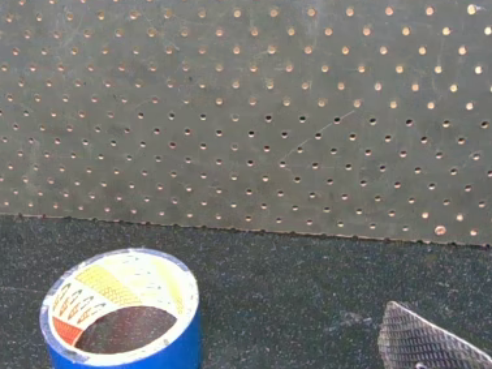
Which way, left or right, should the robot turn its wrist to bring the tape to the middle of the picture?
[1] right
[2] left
[2]
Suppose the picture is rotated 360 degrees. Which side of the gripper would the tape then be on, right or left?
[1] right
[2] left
[2]
